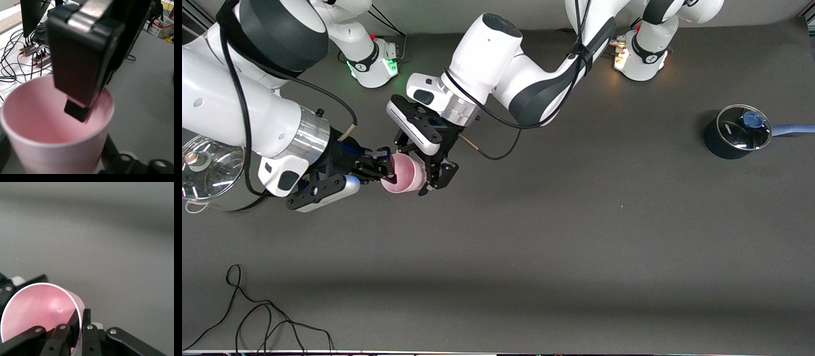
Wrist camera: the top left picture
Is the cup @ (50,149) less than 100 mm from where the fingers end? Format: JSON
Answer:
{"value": true}
